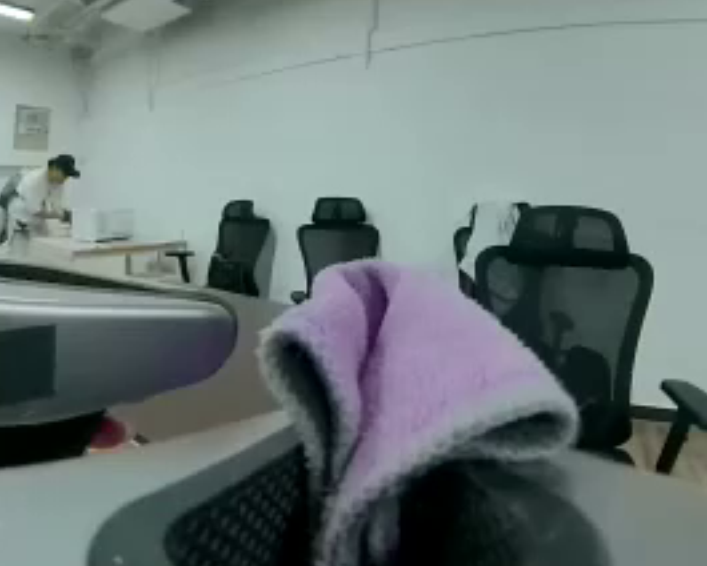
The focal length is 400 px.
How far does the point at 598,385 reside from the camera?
1048 millimetres

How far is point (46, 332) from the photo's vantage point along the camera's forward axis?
0.085 m

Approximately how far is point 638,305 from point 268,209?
8.398ft

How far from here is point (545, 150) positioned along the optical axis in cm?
197.0

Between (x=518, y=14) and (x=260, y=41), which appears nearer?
(x=518, y=14)

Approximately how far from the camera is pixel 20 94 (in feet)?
12.235

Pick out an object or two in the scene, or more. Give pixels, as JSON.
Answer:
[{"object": "cloth", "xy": [396, 364]}]

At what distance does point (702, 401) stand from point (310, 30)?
120.18 inches

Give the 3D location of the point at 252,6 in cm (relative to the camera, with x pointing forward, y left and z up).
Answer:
(284.8, 88.4, 228.6)

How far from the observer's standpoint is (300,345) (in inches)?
3.39

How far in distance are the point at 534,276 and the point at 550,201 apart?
3.581 feet

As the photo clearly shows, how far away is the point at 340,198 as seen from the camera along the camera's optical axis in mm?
2567

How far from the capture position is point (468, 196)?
223.7 cm

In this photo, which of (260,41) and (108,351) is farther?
(260,41)

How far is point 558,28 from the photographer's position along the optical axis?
5.879 feet

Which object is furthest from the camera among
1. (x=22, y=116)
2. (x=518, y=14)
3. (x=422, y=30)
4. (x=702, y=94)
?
(x=22, y=116)

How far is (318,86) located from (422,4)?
0.925 meters

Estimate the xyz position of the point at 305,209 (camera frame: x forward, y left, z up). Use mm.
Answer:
(2833, 346, 519)
